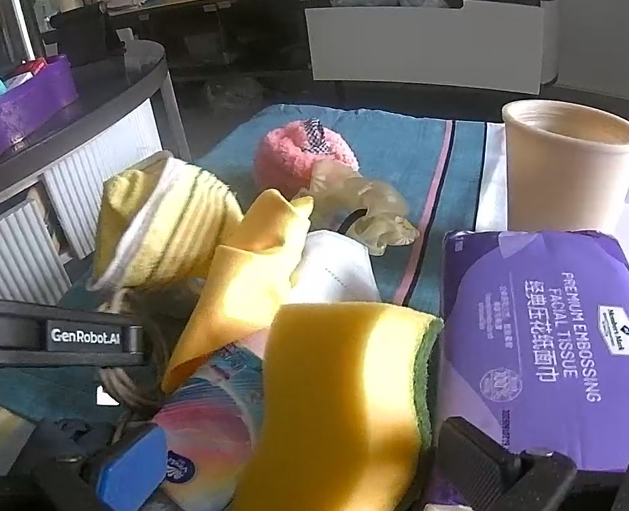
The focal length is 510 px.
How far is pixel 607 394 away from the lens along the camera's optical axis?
0.502 feet

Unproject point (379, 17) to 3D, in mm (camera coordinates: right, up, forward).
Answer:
(165, 602, 1172)

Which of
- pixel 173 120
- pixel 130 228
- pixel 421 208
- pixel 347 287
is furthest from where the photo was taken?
pixel 173 120

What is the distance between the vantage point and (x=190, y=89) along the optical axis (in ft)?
5.79

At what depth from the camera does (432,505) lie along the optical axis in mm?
139

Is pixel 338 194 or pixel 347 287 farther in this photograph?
pixel 338 194

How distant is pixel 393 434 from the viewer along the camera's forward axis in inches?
5.91

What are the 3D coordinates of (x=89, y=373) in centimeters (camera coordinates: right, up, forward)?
(-13.8, -7.0, 28.4)

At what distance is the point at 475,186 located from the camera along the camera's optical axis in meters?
0.42

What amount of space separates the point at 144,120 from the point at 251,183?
0.43 m

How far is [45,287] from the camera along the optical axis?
1.856 ft

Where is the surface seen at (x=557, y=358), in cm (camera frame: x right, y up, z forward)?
(9.0, -3.6, 16.9)

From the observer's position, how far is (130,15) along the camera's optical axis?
4.766 ft

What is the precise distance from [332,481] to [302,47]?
4.772 ft

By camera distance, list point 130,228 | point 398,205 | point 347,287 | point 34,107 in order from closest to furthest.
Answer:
point 130,228, point 347,287, point 398,205, point 34,107

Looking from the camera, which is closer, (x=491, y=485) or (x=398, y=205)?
(x=491, y=485)

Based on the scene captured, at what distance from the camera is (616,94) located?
1466mm

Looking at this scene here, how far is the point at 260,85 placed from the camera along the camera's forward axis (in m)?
1.69

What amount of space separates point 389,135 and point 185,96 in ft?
4.78

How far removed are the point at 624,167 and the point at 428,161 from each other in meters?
0.23

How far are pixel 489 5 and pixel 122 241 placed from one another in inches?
45.22

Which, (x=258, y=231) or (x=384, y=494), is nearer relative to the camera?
(x=384, y=494)

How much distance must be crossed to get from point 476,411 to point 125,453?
11.5cm
